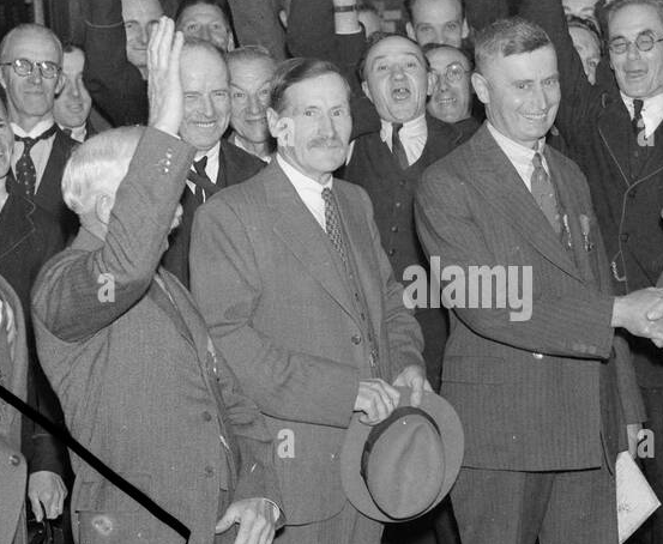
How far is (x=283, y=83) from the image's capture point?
3.09 meters

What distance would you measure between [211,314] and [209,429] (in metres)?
0.32

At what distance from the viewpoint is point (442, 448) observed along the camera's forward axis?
3.09m

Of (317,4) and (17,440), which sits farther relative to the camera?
(317,4)

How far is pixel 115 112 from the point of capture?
13.6 feet

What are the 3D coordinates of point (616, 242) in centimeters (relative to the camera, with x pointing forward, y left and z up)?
(380, -71, 7)

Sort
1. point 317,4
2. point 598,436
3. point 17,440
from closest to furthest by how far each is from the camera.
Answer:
point 17,440 → point 598,436 → point 317,4

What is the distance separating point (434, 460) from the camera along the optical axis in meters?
3.08

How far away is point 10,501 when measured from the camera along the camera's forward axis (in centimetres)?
262

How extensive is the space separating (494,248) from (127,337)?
0.85 m

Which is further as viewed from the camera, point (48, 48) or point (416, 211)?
point (48, 48)

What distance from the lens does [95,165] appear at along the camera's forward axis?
2730 millimetres

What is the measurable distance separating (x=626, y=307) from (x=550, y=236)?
224 millimetres

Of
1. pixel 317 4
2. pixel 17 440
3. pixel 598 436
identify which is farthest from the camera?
pixel 317 4

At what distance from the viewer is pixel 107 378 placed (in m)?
2.75

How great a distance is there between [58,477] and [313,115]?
38.9 inches

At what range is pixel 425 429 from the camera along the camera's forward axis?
308 cm

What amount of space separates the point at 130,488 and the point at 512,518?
89cm

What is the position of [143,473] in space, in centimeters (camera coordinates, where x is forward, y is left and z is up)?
(275, 33, -36)

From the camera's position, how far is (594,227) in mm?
3383

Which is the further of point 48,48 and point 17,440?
point 48,48

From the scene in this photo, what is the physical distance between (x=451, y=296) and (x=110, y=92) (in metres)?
1.30

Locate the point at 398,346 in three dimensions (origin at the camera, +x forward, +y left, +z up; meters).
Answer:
(3.22, -0.14, -0.16)
